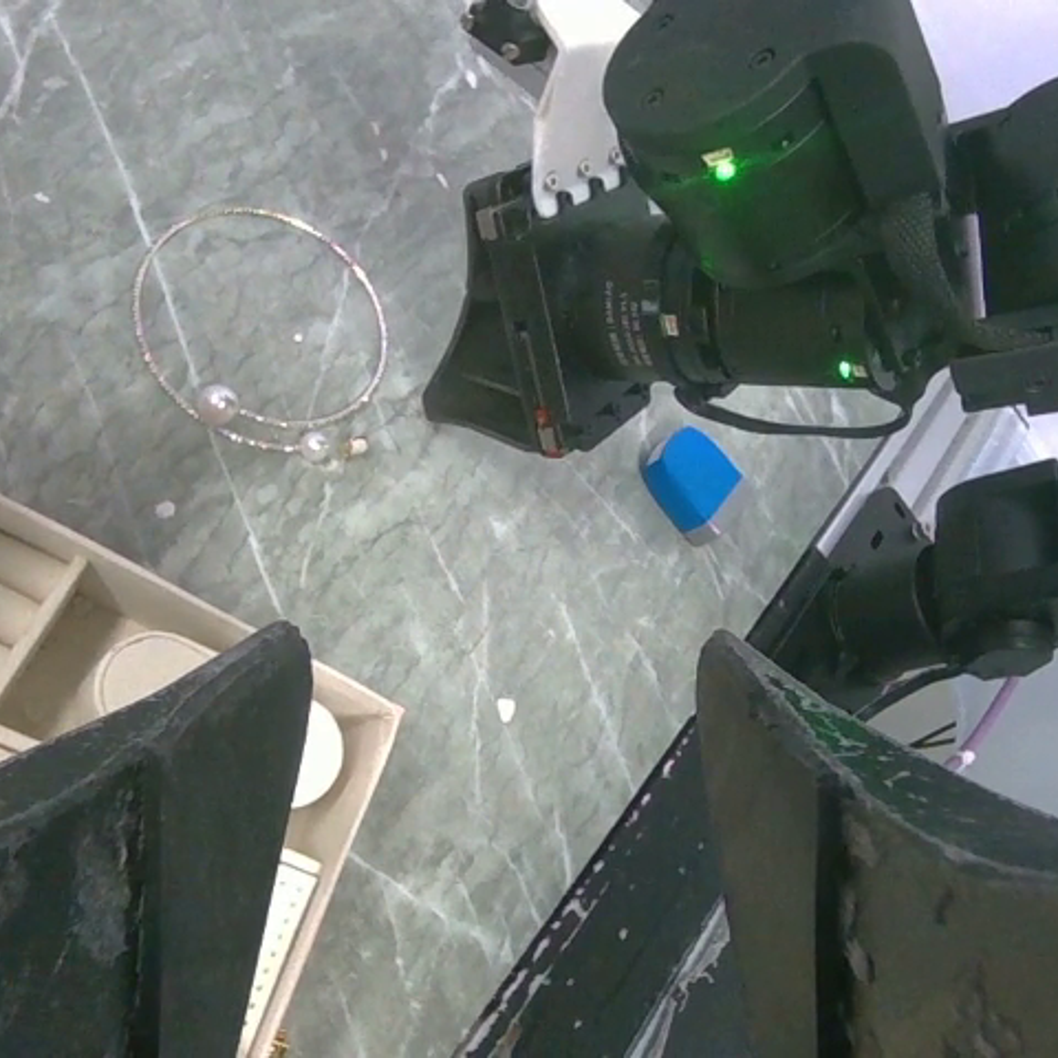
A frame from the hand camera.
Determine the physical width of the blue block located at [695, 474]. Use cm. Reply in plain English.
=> It measures about 4.4 centimeters.
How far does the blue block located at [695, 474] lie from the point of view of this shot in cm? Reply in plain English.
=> About 48.1 centimeters.
